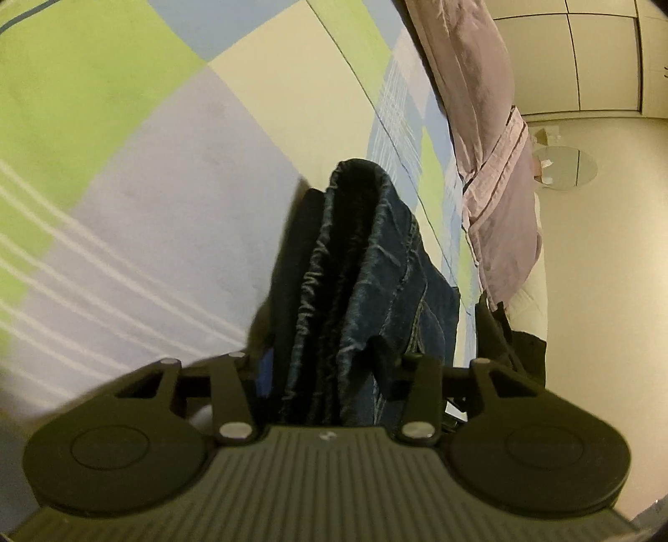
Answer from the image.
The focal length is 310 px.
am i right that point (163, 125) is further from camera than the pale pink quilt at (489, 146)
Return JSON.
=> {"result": false}
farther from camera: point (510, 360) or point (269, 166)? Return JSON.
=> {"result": "point (510, 360)"}
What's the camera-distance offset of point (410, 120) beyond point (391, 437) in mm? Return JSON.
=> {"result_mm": 327}
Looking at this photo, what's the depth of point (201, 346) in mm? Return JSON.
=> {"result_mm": 102}
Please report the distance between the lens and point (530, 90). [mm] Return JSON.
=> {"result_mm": 1677}
